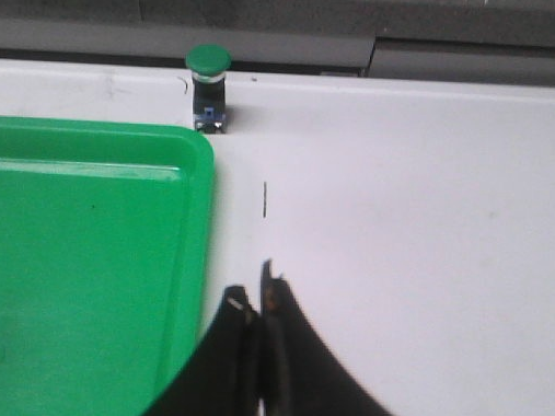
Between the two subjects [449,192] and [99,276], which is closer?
[99,276]

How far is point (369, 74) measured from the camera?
22.04 inches

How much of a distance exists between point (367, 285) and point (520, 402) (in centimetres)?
11.9

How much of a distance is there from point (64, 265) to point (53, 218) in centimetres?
4.5

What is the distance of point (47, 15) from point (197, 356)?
0.493m

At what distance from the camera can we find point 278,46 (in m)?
0.533

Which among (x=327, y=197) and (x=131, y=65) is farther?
(x=131, y=65)

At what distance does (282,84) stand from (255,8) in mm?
83

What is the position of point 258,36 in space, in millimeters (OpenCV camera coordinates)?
(-18, -168, 521)

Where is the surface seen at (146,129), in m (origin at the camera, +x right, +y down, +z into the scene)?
(-0.109, -0.065, 0.440)

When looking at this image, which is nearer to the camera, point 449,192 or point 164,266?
point 164,266

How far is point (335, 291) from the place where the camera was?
0.399 metres

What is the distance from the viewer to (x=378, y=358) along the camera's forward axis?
0.372 metres

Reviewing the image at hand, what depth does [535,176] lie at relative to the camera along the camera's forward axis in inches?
19.12

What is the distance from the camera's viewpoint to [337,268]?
0.412 meters

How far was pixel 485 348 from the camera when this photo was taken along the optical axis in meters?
0.383

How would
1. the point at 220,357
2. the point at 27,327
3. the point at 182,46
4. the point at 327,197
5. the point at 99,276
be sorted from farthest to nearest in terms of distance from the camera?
the point at 182,46, the point at 327,197, the point at 99,276, the point at 27,327, the point at 220,357

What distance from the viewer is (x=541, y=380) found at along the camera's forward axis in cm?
37.3

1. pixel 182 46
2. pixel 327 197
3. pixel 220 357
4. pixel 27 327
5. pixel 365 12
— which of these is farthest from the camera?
pixel 182 46

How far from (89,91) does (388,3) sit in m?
0.290

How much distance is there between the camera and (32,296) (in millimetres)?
373

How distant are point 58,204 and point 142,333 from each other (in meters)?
0.133

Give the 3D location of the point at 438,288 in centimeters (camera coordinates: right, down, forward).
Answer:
(11.8, 5.9, 40.9)
